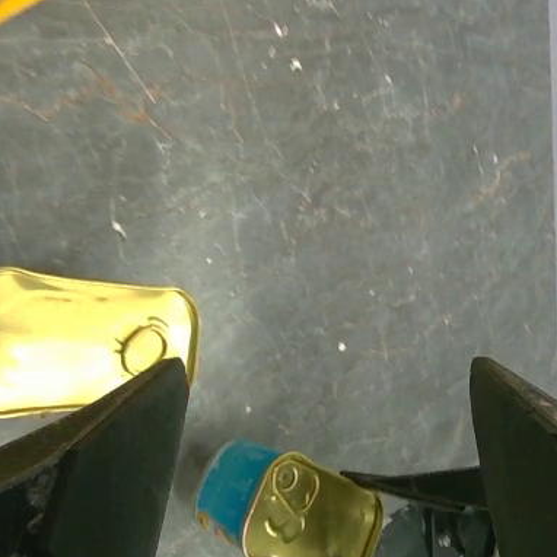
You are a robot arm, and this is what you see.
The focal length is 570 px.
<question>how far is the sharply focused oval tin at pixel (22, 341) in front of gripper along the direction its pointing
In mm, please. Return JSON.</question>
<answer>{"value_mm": 40}</answer>
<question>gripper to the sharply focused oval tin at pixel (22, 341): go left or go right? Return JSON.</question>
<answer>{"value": "left"}</answer>
